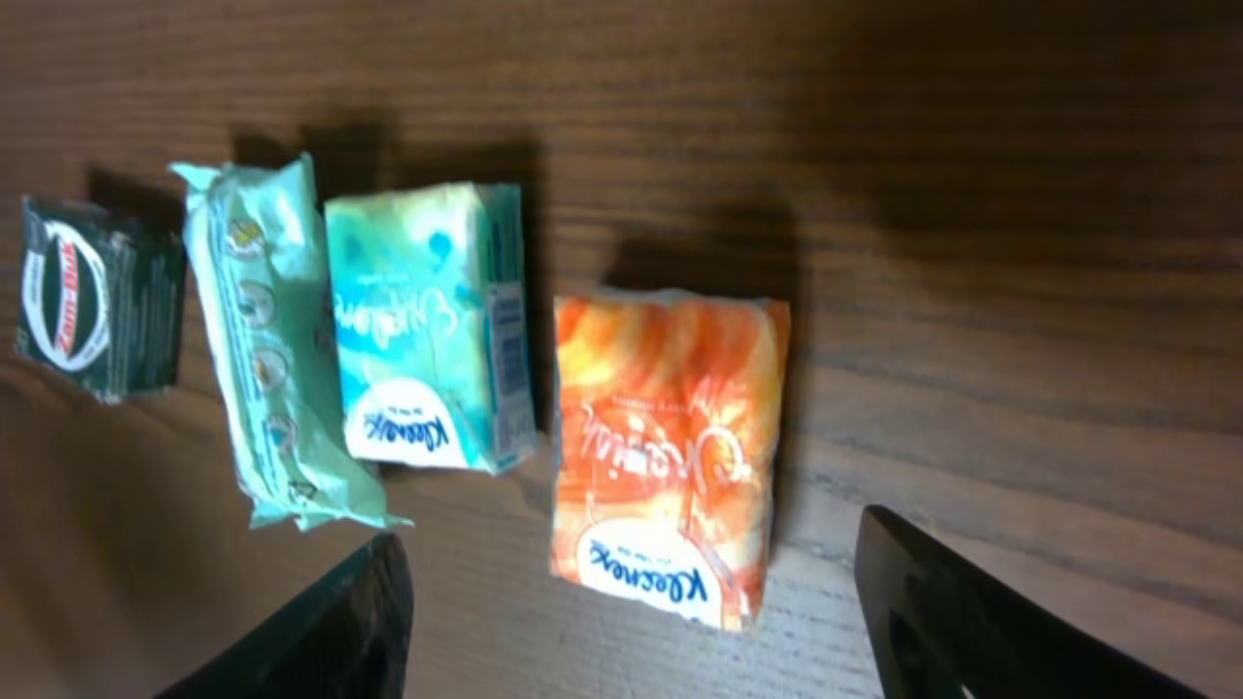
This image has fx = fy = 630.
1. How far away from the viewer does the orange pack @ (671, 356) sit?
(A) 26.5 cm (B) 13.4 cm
B
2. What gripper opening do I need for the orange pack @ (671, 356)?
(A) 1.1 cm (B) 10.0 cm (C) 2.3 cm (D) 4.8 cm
D
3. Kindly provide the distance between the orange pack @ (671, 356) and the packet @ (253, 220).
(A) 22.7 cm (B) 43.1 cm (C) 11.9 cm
C
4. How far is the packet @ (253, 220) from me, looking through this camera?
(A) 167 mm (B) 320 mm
A
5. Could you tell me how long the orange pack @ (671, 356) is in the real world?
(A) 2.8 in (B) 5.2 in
A
